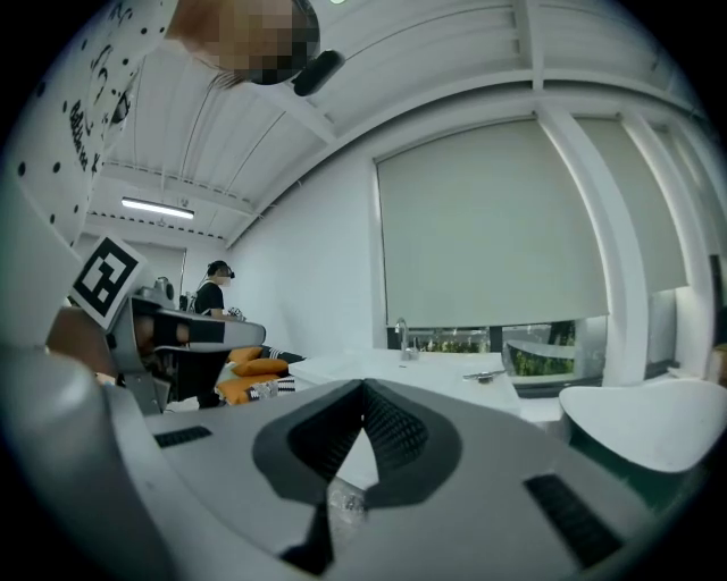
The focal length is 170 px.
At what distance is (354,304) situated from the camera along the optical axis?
124.8 centimetres

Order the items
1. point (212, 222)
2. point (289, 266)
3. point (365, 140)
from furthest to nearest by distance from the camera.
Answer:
point (212, 222)
point (289, 266)
point (365, 140)

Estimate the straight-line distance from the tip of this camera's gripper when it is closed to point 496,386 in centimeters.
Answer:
67.0

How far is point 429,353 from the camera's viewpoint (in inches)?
36.16

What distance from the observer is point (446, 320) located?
1038mm

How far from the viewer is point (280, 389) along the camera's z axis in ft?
3.47

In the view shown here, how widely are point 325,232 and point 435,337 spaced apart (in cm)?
132.3

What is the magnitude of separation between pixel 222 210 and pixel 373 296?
10.311ft

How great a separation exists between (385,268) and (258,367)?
1354 mm

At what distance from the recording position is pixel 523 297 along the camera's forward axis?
0.79m

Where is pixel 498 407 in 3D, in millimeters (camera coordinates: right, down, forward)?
(357, 306, 338)

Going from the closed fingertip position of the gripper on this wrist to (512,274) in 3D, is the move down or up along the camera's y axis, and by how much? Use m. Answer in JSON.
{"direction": "up", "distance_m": 0.169}

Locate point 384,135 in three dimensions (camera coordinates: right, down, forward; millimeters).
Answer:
(179, -1421, 1212)

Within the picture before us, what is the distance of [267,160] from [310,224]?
3.486ft

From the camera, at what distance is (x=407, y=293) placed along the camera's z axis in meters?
1.21

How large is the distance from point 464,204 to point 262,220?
9.108 ft

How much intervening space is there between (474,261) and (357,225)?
0.88 metres

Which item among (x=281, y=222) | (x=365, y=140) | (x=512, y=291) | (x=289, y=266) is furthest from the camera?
(x=281, y=222)

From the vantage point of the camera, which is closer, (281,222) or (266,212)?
(281,222)

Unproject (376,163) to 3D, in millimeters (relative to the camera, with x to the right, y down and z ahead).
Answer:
(116, -1256, 1427)

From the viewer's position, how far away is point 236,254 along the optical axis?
122.67 inches

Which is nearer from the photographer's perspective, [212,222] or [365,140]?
[365,140]

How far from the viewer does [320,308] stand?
145.4 cm

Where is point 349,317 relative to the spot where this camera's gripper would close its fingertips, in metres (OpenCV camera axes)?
(-0.107, 0.125, 1.163)

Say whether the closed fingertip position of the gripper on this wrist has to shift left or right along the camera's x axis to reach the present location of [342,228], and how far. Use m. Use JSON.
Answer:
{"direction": "left", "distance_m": 0.179}

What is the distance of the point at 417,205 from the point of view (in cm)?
119.8

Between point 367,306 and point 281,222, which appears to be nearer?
point 367,306
